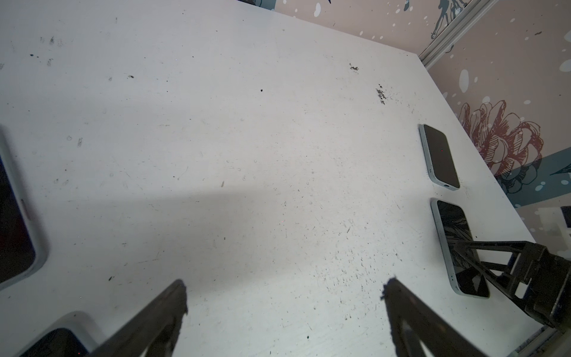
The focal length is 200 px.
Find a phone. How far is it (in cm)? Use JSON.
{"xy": [443, 175], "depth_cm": 42.2}
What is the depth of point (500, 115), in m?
0.547
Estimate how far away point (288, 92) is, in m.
0.378
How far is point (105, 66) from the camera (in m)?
0.271
